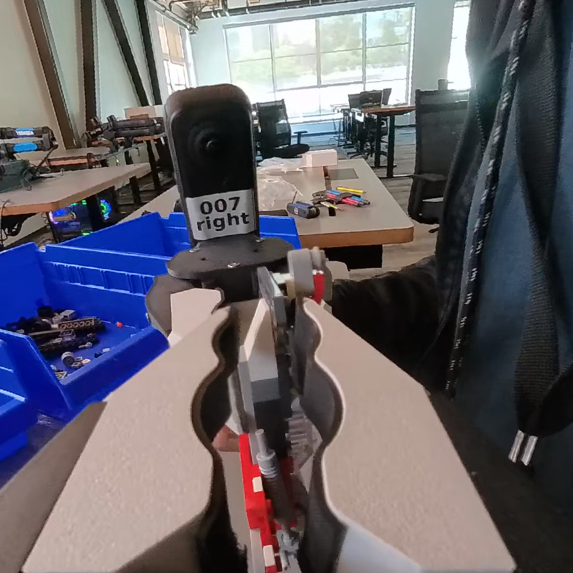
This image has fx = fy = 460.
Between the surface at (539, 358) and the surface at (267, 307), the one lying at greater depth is the surface at (539, 358).
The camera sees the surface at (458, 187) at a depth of 0.29 metres.
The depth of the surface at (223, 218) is 0.28 metres.
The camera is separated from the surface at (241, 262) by 0.25 metres.
